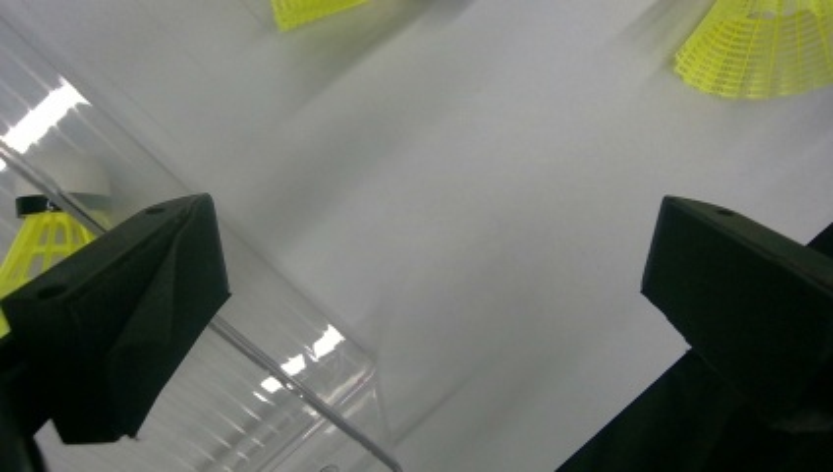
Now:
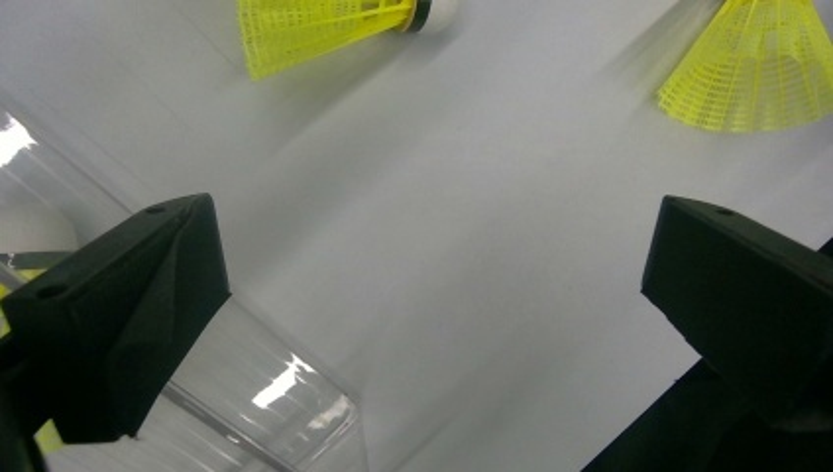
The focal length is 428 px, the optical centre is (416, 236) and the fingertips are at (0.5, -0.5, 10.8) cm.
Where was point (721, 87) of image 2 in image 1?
[738, 53]
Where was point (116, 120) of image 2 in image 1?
[148, 73]
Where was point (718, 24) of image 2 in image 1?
out of view
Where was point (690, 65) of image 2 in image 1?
[707, 30]
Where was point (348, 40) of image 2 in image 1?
out of view
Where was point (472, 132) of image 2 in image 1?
[491, 95]
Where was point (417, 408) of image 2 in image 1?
[433, 366]
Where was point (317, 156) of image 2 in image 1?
[340, 116]
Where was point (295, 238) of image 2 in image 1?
[321, 201]
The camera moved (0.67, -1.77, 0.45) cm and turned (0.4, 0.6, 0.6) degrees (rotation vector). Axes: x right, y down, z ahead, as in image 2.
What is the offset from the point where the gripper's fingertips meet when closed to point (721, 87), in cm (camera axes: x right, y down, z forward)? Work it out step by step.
Match in image 1: (738, 53)
Lens distortion: small
With the camera's turn undone = (738, 53) rotated by (-0.4, -0.6, -0.6) degrees = (728, 55)
Parallax in y = 55 − 87 = -32 px
Pixels from centre = 55 − 236 = -181 px
Depth = (focal length × move down − pixels from centre × move ahead) / parallax = (428 × (-1.77) − (-181) × 0.45) / (-32) = (-757.56 − (-81.45)) / (-32) = -676.11 / (-32) = 21.1 cm
Right of the camera ≈ 15.2 cm
Down from the camera ≈ -7.4 cm
From the fingertips = (right, down, depth) − fingertips = (15.2, -7.4, 21.1) − (0.5, -0.5, 10.8) = (14.7, -6.9, 10.3) cm
If I closed now, would that point be between the fingertips? no
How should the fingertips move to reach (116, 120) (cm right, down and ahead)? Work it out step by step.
Match in image 1: (148, 73)
Lens distortion: small
With the camera's turn undone = (148, 73) rotated by (-0.4, -0.6, -0.6) degrees = (141, 78)
Parallax in y = 78 − 120 = -42 px
Pixels from centre = 78 − 236 = -158 px
Depth = (focal length × move down − pixels from centre × move ahead) / parallax = (428 × (-1.77) − (-158) × 0.45) / (-42) = (-757.56 − (-71.1)) / (-42) = -686.46 / (-42) = 16.3 cm
Right of the camera = (x − centre x) × depth / focal length = (116 − 416) × 16.3 / 428 = -11.4 cm
Down from the camera = (y − centre y) × depth / focal length = (120 − 236) × 16.3 / 428 = -4.4 cm
From the fingertips = (right, down, depth) − fingertips = (-11.4, -4.4, 16.3) − (0.5, -0.5, 10.8) = (-11.9, -3.9, 5.5) cm
If I closed now, would that point be between the fingertips? no
